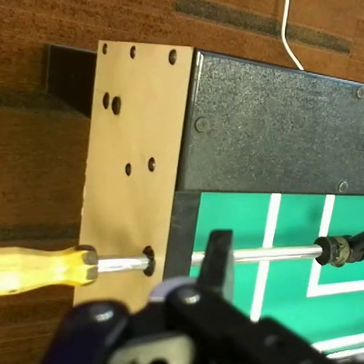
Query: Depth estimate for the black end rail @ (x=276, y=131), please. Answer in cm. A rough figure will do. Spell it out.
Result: forty-five centimetres
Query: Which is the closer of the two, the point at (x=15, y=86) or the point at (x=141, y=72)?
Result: the point at (x=141, y=72)
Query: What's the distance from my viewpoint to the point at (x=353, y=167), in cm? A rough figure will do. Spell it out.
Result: fifty centimetres
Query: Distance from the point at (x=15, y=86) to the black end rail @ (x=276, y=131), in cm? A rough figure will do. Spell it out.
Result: ninety-six centimetres
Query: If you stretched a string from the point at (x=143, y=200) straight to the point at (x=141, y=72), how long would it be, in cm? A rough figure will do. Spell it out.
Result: thirteen centimetres
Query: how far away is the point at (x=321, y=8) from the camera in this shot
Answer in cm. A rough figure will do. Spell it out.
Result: one hundred fifty-three centimetres
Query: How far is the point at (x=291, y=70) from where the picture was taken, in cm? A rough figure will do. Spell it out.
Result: forty-four centimetres
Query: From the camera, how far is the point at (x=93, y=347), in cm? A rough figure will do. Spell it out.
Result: ten centimetres
